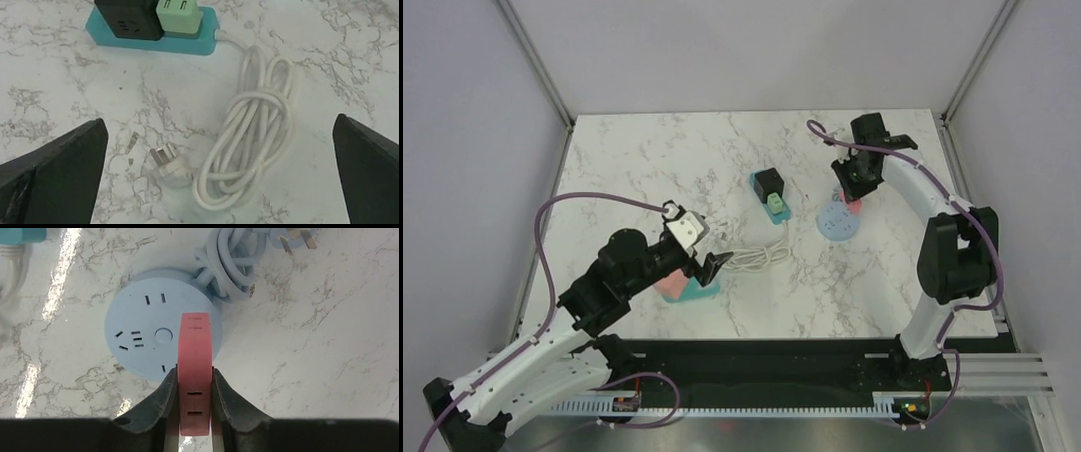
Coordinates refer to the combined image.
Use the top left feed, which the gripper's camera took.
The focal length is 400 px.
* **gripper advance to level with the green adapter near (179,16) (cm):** 23
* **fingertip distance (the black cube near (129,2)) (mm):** 288
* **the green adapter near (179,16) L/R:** left
